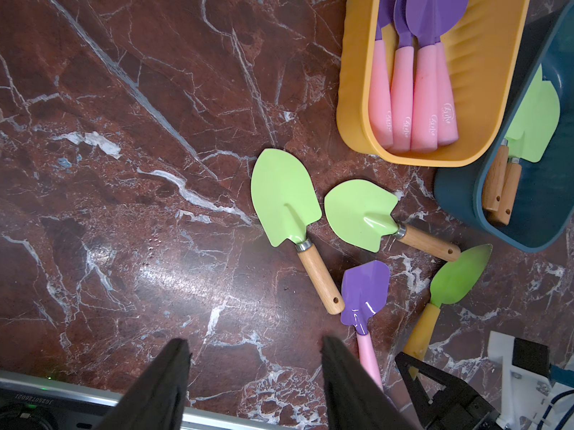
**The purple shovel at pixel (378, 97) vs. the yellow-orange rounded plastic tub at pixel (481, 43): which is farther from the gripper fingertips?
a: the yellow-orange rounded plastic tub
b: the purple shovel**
a

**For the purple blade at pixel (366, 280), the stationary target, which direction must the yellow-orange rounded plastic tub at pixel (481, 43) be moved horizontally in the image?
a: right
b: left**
b

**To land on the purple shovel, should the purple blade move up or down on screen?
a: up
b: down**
a

